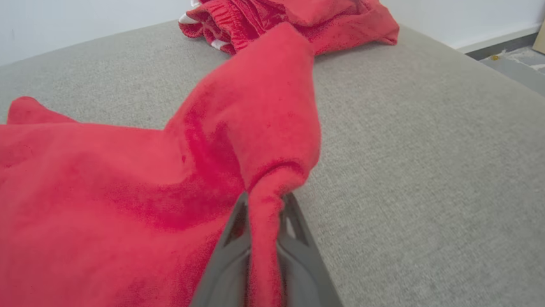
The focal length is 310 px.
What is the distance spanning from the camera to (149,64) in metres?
0.306

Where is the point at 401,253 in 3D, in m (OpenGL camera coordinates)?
(0.062, -0.048, -0.144)

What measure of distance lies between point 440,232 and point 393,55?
0.189m

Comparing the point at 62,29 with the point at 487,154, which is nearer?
the point at 487,154

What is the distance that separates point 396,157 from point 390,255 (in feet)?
0.227

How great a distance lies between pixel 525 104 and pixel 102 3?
61.6cm

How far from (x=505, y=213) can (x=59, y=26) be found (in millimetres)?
668

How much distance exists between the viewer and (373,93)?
0.797 ft

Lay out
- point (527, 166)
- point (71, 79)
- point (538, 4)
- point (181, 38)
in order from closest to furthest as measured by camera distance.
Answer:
point (527, 166), point (71, 79), point (181, 38), point (538, 4)

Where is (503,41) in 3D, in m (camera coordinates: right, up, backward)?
(0.665, 0.322, -0.914)

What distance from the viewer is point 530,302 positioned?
12.2 centimetres

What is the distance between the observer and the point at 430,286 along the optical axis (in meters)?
0.131

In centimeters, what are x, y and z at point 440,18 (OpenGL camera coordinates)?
(42.1, 33.5, -80.9)

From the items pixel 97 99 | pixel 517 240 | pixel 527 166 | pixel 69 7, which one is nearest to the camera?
pixel 517 240

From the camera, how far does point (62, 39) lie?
56.0 cm

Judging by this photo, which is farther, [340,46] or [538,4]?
[538,4]

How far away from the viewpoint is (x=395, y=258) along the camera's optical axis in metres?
0.142

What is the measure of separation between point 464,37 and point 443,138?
2.734ft

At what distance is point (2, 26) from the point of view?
52.0 centimetres

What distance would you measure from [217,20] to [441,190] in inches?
8.28

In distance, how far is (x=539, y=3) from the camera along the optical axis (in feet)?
2.955

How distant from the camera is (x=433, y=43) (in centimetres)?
31.6

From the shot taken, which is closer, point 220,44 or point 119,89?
point 119,89
